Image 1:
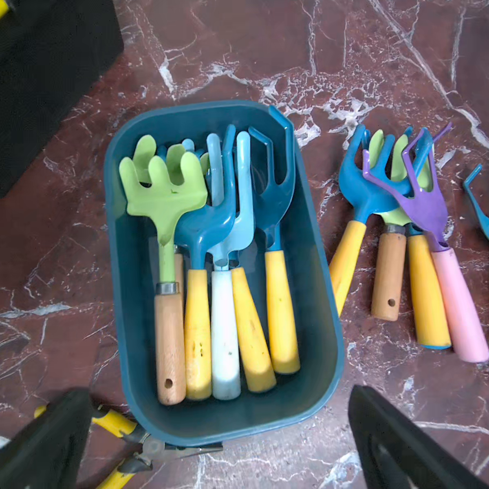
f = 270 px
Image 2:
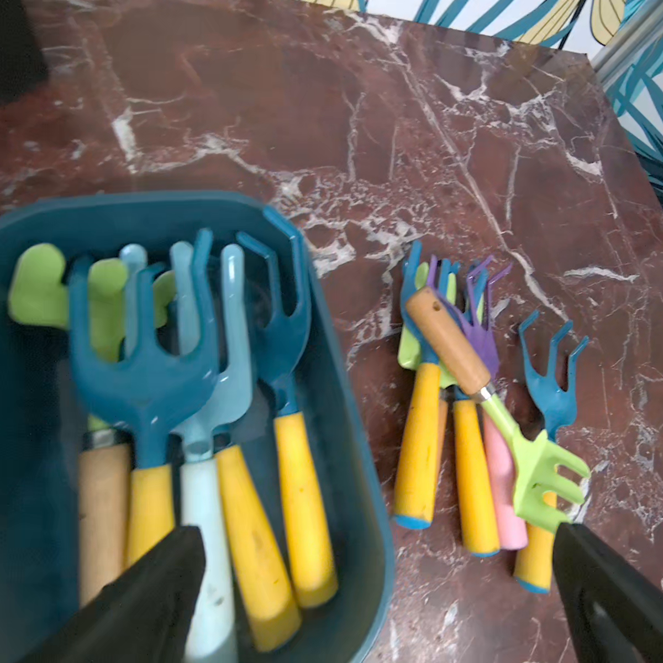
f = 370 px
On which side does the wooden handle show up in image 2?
right
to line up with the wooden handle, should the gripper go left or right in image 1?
left
